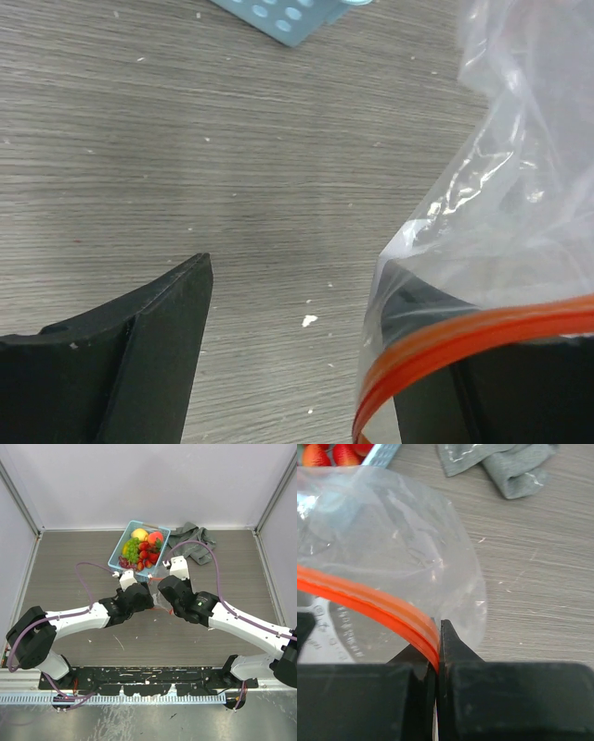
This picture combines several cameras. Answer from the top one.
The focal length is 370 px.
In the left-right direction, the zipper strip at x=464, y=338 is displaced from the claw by 1.4 inches right.
